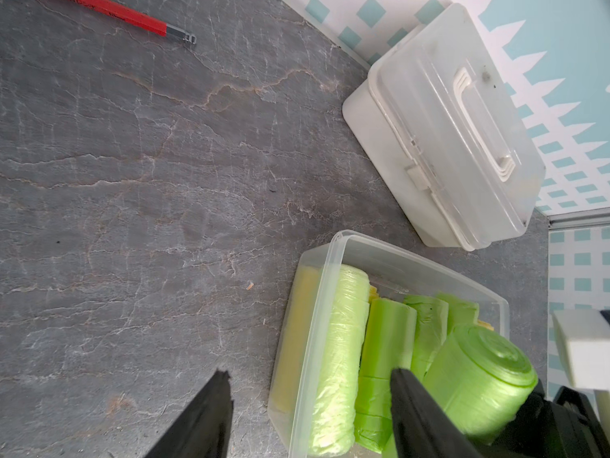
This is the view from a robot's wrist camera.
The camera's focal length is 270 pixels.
Prompt: To wedge a folded napkin into the gap between the green roll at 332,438 and the red-sleeved L-shaped hex key at 156,27, which side of the green roll should it go against, from the camera's view: left or right?
Response: left

Prompt: In a depth image where larger numbers mean farther from the camera, which would have the larger value, the handle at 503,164 or the green roll?
Response: the handle

Prompt: If a photographer sorted just the handle and the green roll into near and far layers, would the handle go in the foreground or the background?
Response: the background

Prompt: If this photo were mirrored side-to-side, on which side of centre would the handle be: left or right?
Response: left

Prompt: To push the handle toward the gripper, which side of it should your hand go on, right or left, as seen from the camera?
Response: right

Prompt: Would the red-sleeved L-shaped hex key at 156,27 be on the right or left hand side of a person facing the camera head-on?
Response: right

